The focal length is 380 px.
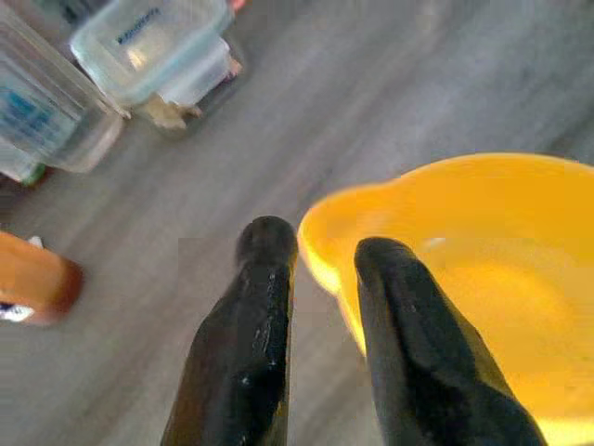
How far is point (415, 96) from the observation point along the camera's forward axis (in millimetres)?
239

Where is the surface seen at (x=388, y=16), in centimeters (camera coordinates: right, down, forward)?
(6.7, -15.6, 28.4)

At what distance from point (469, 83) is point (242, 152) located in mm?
155

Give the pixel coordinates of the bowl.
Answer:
(464, 279)

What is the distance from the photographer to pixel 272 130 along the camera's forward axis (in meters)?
0.272

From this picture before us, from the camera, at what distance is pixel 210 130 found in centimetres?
29.6

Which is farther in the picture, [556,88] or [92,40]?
[92,40]

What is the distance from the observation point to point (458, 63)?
0.238 metres

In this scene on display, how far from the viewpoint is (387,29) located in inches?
10.92

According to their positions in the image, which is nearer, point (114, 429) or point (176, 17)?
point (114, 429)

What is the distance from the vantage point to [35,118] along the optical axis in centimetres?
29.8

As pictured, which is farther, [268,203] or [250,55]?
[250,55]

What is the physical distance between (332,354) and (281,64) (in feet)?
0.744

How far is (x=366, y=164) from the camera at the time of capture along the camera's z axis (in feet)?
0.752

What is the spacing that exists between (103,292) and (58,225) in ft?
0.310

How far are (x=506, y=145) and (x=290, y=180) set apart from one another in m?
0.126

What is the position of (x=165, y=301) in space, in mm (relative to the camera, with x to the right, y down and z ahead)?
(-85, 50, 238)

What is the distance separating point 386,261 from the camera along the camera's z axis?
0.082 metres
